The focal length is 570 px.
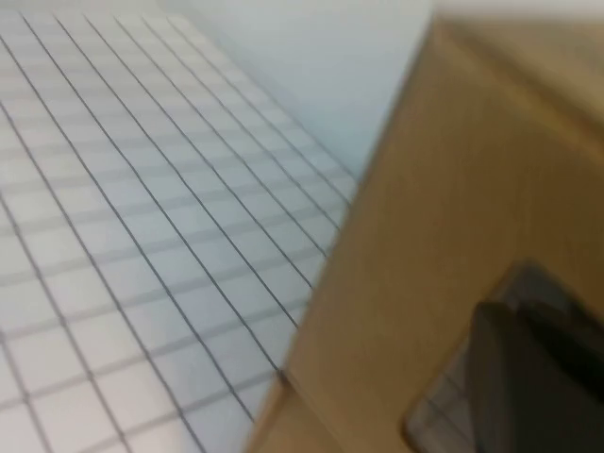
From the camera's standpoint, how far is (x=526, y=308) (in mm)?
111

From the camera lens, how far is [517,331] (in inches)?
3.94

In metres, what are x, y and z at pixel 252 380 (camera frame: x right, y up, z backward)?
(-0.028, -0.100, -0.387)

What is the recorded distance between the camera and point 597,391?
0.09 m

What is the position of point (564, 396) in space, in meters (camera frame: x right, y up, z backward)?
(0.039, -0.024, -0.082)

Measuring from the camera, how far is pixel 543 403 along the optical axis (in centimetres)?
8.1

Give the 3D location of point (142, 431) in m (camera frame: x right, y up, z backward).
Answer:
(-0.090, -0.118, -0.340)

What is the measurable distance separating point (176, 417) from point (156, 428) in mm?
14

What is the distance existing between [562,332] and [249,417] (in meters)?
0.29

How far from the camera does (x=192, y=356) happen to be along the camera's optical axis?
39.1cm

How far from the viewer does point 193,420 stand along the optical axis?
1.162ft

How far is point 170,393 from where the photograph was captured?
14.40 inches

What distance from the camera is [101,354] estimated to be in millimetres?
377

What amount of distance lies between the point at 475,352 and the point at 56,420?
292 millimetres

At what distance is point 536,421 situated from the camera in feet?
0.25
